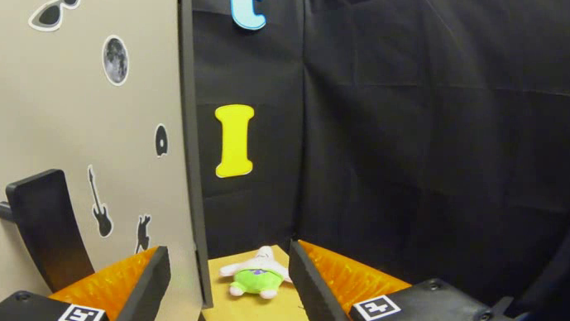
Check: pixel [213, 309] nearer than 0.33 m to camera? no
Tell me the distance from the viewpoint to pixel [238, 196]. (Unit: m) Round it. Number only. 1.16
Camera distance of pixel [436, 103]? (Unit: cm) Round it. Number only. 78
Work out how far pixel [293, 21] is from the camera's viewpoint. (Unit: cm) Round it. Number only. 112
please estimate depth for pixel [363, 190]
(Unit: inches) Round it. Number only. 44
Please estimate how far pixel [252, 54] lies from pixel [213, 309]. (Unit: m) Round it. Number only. 1.07
